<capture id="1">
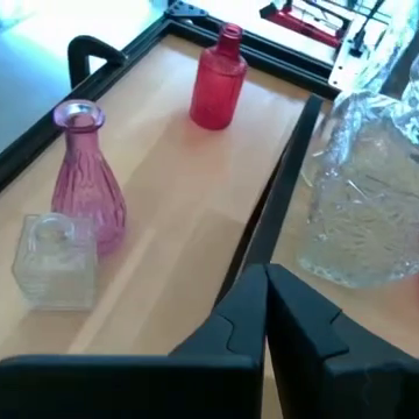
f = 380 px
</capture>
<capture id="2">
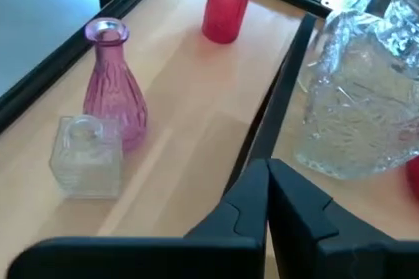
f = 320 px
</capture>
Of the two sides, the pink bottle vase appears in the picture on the left.
